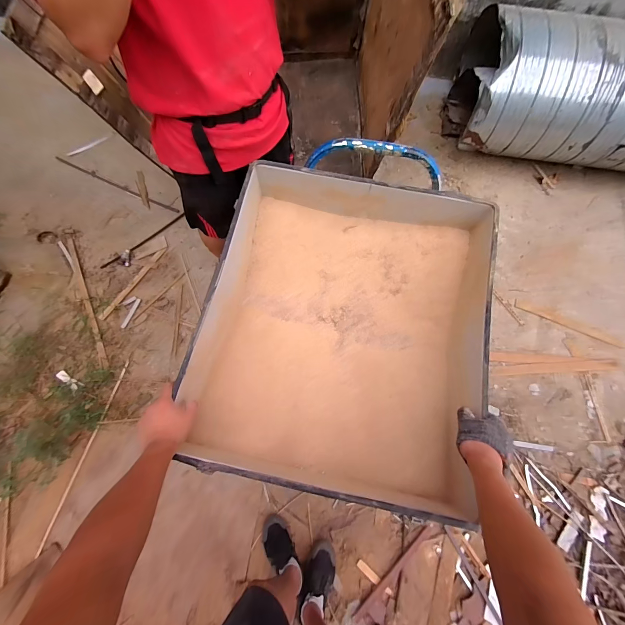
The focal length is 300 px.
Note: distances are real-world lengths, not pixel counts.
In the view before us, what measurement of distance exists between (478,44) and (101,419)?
2.525 metres

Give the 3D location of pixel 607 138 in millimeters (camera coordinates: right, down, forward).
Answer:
(1341, -791, 1362)

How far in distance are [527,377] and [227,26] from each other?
64.34 inches

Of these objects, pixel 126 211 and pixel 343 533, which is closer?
pixel 343 533

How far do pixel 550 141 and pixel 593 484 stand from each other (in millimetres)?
1522

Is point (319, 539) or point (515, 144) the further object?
point (515, 144)

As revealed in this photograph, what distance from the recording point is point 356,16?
1529 millimetres

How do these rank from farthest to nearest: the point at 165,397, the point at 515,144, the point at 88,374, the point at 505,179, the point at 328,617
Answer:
the point at 505,179
the point at 515,144
the point at 88,374
the point at 328,617
the point at 165,397

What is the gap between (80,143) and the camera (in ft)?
5.368

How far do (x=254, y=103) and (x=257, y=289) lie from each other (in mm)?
452

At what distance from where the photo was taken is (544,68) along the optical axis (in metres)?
1.264

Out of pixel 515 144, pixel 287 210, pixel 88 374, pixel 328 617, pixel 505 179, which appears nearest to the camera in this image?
pixel 287 210

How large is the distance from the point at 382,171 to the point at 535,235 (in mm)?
869

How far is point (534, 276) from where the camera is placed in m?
1.521

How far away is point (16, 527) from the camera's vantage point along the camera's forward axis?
3.832ft

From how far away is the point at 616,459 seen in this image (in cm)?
125.8

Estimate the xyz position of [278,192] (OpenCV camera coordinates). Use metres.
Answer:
(-0.098, -0.342, 0.857)

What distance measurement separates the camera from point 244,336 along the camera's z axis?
825mm

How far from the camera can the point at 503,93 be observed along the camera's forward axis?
1311mm

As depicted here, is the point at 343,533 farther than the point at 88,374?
No

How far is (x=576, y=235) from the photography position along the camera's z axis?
1578mm

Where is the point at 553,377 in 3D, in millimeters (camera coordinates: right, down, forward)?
(1083, 292, 1349)

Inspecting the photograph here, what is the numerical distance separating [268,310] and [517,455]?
1.212m
